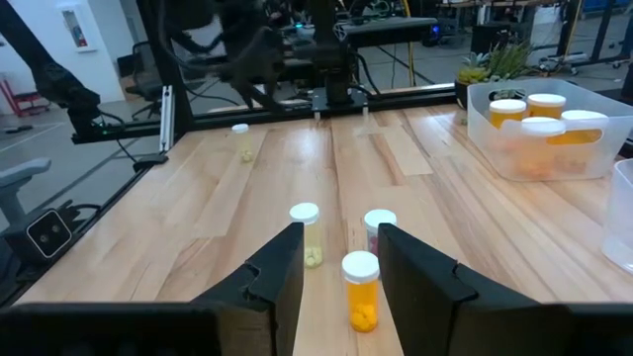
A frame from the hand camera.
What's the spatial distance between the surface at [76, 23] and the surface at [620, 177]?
about 461.5 cm
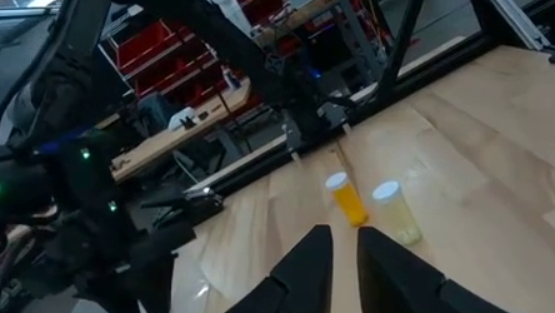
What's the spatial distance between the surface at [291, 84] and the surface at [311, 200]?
about 23.1 cm
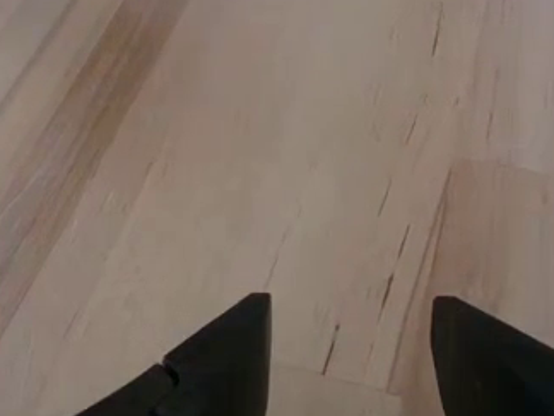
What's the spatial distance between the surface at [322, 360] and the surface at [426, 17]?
about 12.8 cm
